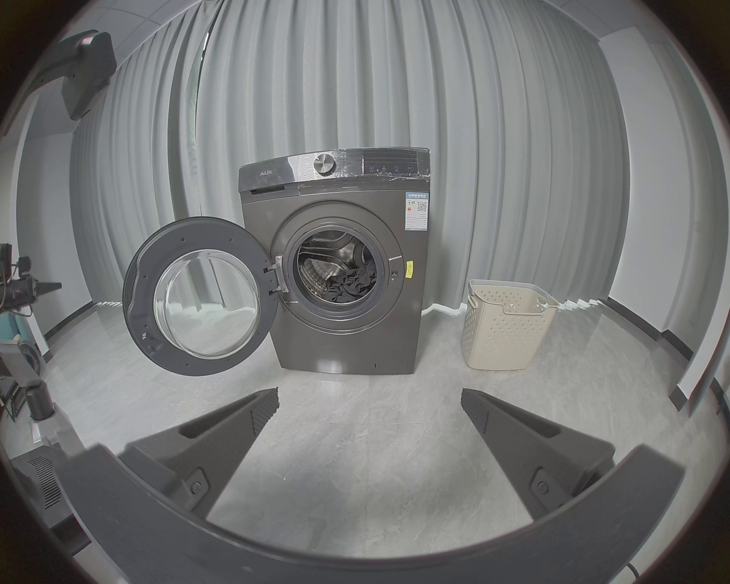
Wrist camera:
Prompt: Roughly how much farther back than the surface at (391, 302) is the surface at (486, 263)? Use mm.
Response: 491 mm

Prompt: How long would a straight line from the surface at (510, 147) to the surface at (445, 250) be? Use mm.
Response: 766 mm

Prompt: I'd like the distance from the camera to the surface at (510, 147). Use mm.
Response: 838 mm

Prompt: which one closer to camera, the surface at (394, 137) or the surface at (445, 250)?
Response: The surface at (394, 137)

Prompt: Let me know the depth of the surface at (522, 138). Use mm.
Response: 791 mm

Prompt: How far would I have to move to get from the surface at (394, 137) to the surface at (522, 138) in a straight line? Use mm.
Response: 800 mm

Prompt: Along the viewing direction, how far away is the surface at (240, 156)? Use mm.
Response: 942 mm

